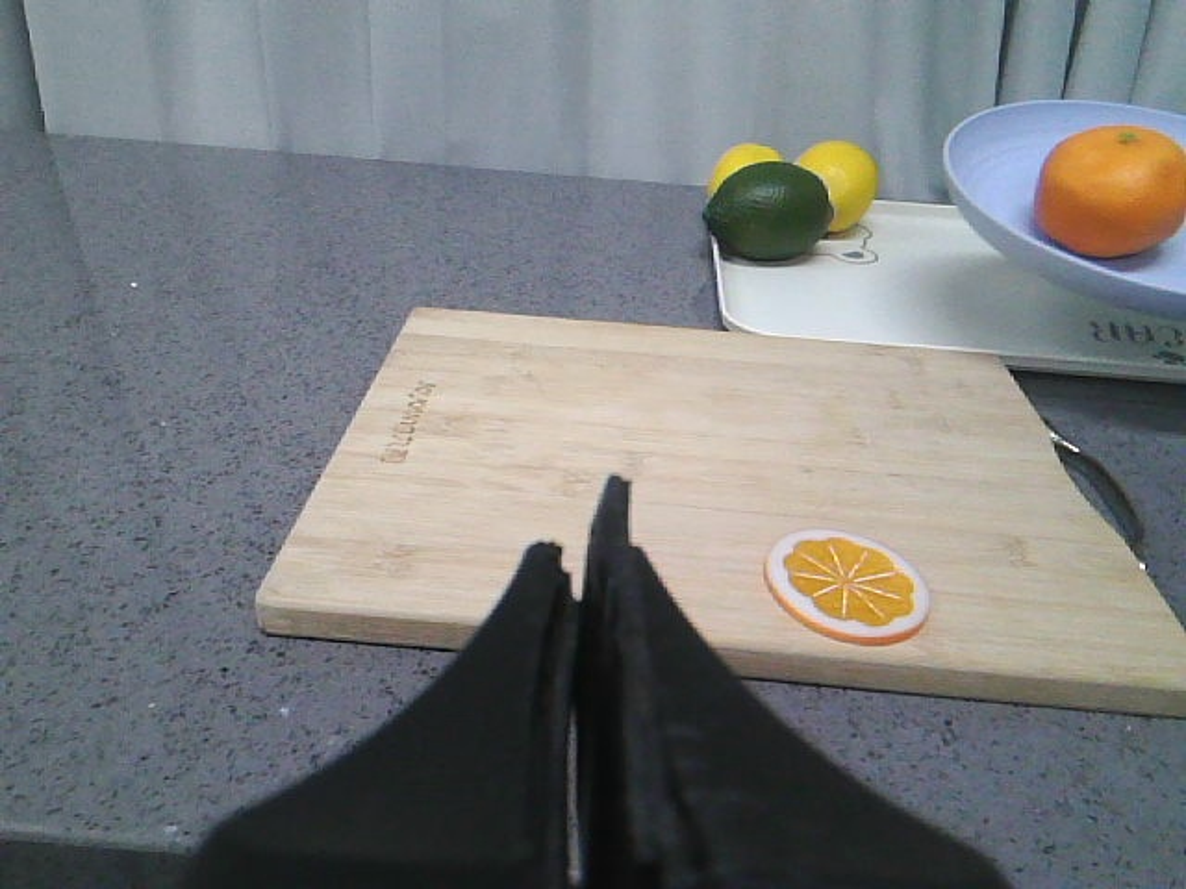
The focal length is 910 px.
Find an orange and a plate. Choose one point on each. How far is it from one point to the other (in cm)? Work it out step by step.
Orange: pixel (1109, 195), depth ≈ 49.2 cm
Plate: pixel (994, 152), depth ≈ 56.5 cm
Offset across the image ≈ 5.2 cm
Depth offset = 56.5 - 49.2 = 7.3 cm
Total distance = √(offset across the image² + depth offset²) = √(5.2² + 7.3²) = 9.0 cm
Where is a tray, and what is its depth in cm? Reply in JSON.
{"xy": [908, 278], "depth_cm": 63.4}
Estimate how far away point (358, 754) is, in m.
0.069
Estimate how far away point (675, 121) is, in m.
0.777
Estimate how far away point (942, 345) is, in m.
0.547
